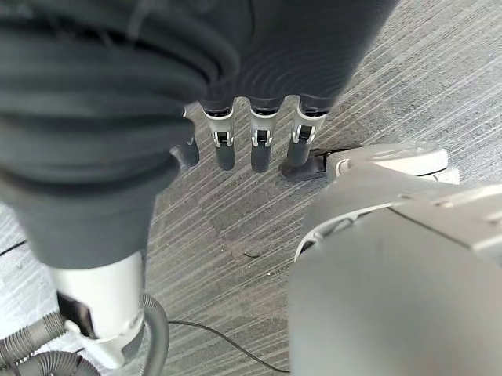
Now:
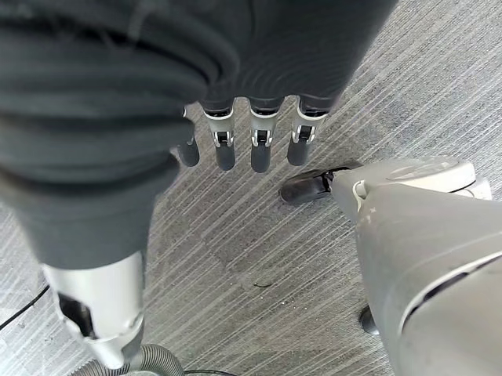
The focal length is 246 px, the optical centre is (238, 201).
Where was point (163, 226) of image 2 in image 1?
hidden
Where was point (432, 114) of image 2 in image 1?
[443, 106]
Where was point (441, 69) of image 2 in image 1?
[460, 60]
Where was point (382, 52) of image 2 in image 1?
[404, 34]
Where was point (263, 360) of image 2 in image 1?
[243, 324]
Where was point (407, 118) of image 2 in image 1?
[417, 107]
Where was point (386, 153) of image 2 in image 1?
[390, 140]
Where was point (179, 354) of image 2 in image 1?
[166, 309]
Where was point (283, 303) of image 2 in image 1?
[269, 274]
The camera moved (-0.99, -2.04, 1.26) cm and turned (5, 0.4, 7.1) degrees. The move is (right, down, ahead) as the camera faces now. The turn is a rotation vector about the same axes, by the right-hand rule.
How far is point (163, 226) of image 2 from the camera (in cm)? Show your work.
Same point in image 1: hidden, so can't triangulate
Depth ≈ 71.0 cm
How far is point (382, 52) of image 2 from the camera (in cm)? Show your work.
Same point in image 1: (404, 34)
Lens distortion: small
Corrected for the turn = (404, 34) rotated by (-5, -0.4, -7.1) degrees = (373, 47)
Disparity in x = 373 - 382 = -9 px, too small to triangulate
Depth ≈ 50.5 cm
